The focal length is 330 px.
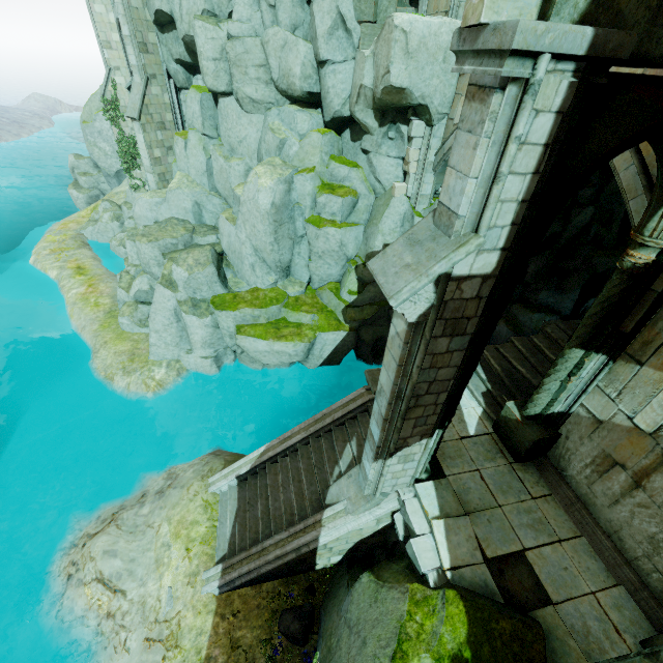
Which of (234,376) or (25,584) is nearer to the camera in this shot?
(25,584)

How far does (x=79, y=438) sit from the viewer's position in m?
13.3

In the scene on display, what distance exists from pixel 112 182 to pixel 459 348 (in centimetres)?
3628

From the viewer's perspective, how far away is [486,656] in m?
4.90

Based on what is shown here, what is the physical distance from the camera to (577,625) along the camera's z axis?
5.40 metres

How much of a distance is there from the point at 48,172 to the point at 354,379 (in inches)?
2058

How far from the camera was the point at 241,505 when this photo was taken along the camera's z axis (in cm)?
944

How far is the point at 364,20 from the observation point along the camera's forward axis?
1148 cm

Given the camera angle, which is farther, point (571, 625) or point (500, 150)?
point (571, 625)

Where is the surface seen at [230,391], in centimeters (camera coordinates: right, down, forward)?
(-484, 286, 1589)

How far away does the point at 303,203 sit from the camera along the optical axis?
14.9 m

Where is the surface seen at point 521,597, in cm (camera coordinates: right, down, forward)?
(325, 455, 568)

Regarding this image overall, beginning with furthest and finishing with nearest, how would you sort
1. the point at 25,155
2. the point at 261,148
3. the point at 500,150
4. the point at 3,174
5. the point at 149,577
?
the point at 25,155 → the point at 3,174 → the point at 261,148 → the point at 149,577 → the point at 500,150

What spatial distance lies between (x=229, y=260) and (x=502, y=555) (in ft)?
50.3

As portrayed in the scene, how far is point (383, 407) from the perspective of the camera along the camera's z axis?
5.48m

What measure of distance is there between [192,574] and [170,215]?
55.8ft

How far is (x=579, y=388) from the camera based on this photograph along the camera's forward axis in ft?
21.3

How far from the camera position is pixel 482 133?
2988 mm

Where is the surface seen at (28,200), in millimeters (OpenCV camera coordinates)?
(-32421, -14021, 35469)

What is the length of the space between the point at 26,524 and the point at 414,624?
12681 millimetres

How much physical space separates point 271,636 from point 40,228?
34114 millimetres

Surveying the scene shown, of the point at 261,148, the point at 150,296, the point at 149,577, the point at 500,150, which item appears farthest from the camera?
the point at 150,296

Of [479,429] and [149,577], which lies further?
[149,577]
